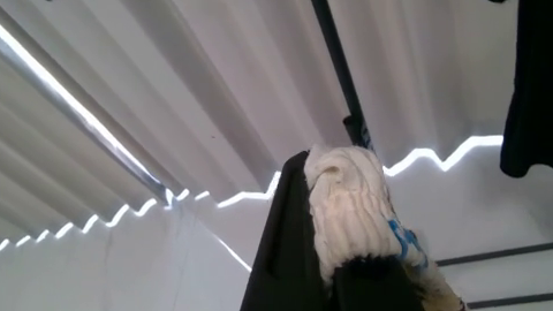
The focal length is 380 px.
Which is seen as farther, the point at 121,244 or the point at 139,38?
the point at 121,244

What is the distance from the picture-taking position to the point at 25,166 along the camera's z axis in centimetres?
152.4

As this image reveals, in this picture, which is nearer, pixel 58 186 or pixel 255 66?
pixel 255 66

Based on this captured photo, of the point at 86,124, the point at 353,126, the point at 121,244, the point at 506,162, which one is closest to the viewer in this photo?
the point at 353,126

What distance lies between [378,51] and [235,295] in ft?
3.08

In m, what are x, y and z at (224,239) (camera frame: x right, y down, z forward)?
(-0.210, 0.336, 1.483)

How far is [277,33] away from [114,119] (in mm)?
662

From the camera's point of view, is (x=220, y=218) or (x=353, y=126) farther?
(x=220, y=218)

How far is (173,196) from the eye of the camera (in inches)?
67.17

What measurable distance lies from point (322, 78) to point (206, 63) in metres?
0.34

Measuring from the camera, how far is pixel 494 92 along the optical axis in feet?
3.39

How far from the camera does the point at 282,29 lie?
99.7 cm

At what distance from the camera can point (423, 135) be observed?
1199 millimetres

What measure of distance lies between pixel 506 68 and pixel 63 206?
1836 millimetres

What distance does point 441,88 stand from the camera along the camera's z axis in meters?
1.04

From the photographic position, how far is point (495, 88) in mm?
1025

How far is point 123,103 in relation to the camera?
1.23m

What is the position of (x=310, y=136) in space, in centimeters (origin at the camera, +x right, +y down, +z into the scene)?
(11.3, -6.1, 126.3)

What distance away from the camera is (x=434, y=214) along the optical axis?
120.9 centimetres

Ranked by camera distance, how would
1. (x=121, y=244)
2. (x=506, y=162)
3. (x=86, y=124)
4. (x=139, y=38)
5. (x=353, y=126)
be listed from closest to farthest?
1. (x=353, y=126)
2. (x=506, y=162)
3. (x=139, y=38)
4. (x=86, y=124)
5. (x=121, y=244)

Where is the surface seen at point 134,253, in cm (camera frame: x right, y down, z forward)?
(-62.4, 43.5, 162.2)

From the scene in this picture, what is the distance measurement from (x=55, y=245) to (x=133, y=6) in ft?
4.65

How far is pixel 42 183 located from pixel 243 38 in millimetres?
1195
